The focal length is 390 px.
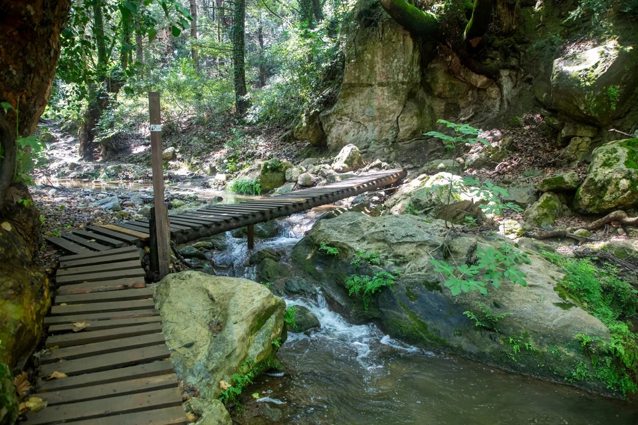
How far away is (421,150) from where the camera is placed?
38.3 ft

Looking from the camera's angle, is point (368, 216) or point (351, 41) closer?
point (368, 216)

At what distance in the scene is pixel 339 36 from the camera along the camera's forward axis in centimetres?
1274

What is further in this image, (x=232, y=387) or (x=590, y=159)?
(x=590, y=159)

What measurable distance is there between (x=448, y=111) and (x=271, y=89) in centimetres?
726

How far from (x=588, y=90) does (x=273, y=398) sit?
8.43 m

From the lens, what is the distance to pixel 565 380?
367 centimetres

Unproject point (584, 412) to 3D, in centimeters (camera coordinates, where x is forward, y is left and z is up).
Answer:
(331, -228, -172)

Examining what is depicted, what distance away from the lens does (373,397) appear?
3.52 metres

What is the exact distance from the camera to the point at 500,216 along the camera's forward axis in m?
7.44

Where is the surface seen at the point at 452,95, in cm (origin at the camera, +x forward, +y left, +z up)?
(1180, -409, 357)

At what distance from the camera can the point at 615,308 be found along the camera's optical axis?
4.88 meters

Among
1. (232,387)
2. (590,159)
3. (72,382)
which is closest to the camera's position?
(72,382)

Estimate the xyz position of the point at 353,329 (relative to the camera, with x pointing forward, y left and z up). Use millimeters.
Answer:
(4785, -433, -1455)

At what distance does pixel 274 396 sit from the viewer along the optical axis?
11.2ft

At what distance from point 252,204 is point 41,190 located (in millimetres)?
7775

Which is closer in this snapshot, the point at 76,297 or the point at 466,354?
the point at 76,297

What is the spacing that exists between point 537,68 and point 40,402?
39.5ft

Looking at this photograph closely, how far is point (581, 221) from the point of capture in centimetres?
698

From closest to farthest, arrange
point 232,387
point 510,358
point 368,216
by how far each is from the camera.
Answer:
point 232,387
point 510,358
point 368,216

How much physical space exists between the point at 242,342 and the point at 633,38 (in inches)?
373

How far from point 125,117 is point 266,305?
54.9 feet

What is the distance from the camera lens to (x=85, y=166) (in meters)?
17.6
